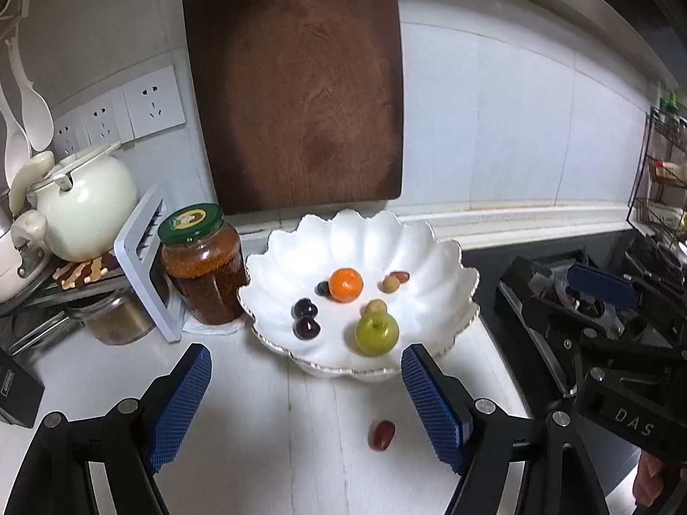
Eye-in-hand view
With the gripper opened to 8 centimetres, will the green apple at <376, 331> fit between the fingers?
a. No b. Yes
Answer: b
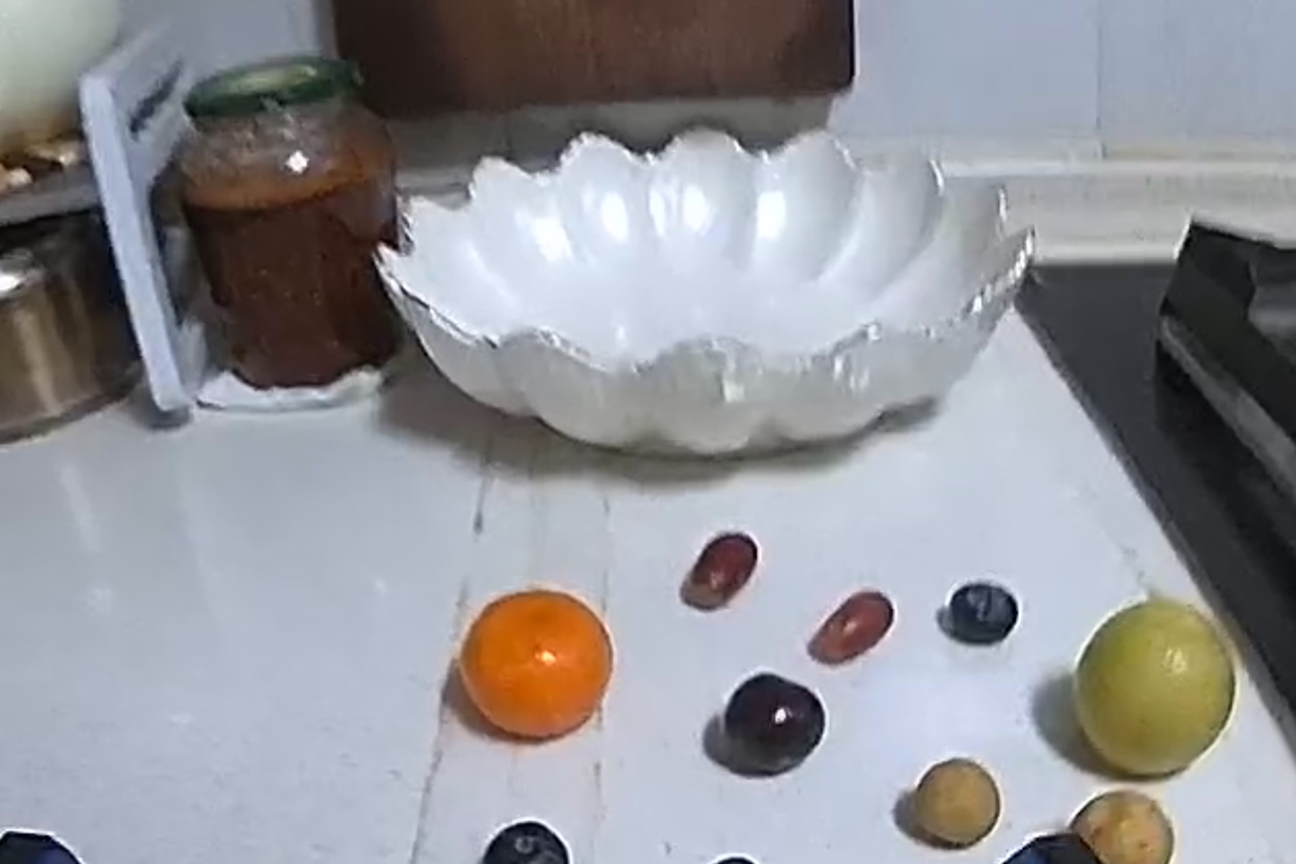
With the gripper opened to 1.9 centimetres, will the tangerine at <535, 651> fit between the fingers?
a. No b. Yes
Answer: a
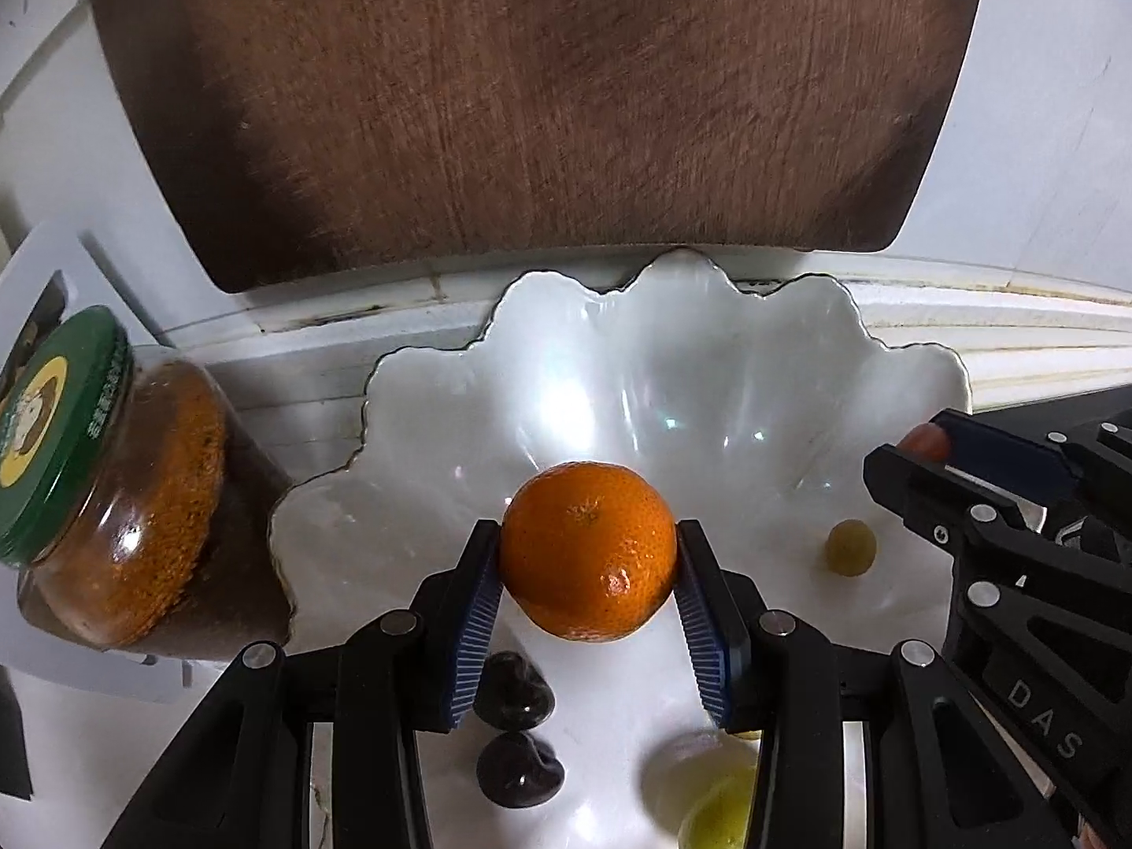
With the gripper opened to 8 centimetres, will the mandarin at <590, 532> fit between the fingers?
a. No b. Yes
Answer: b
